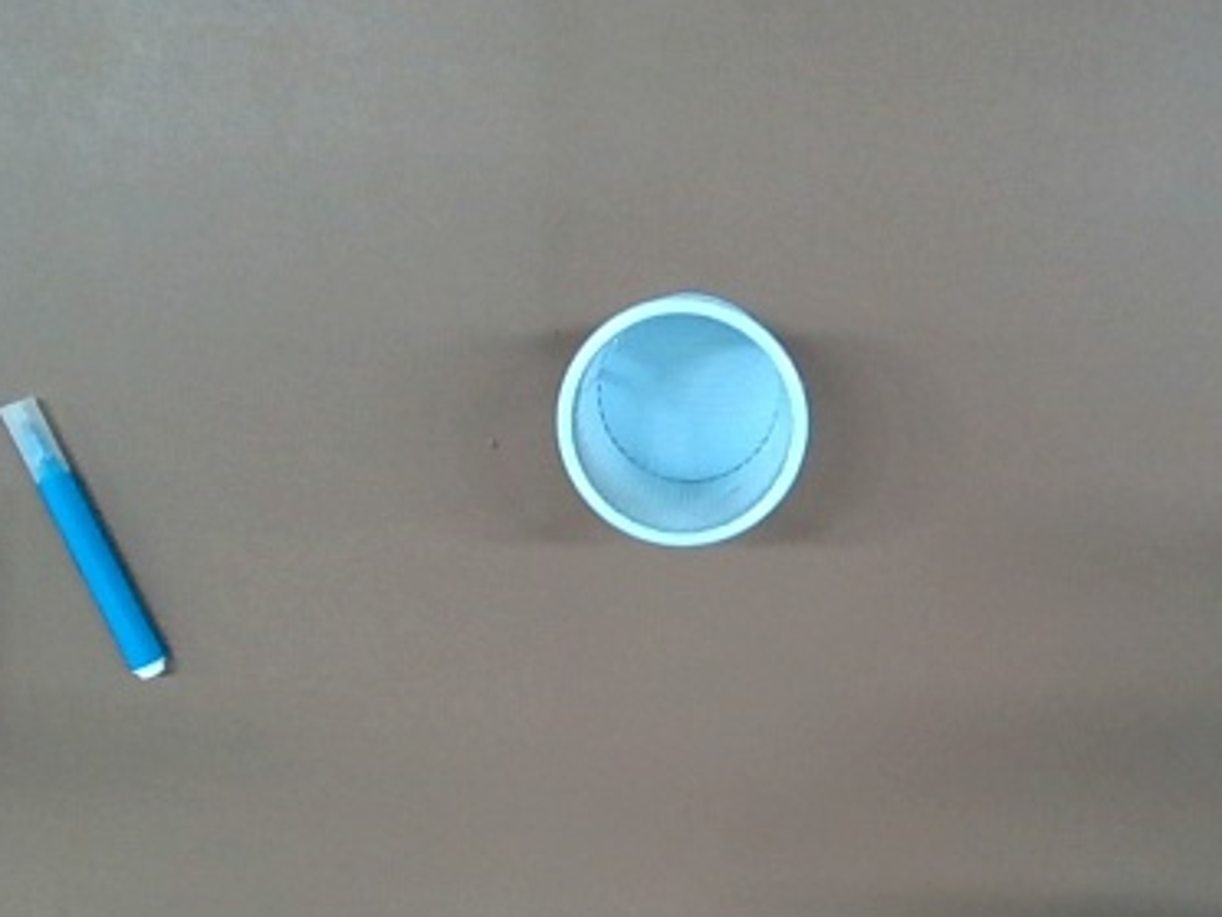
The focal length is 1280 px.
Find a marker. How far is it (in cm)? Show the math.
Pixel: (57, 484)
Edges: (16, 403), (155, 675)
Apparent size = √((155 − 16)² + (675 − 403)²) = 305 px
Actual size ≈ 13.3 cm
Distance from the camera = focal length × actual size ÷ apparent size = 1280 × 13.3 ÷ 305 = 55.8 cm
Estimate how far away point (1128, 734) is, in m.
0.596
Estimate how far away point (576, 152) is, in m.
0.526
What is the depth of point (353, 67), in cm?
51.7
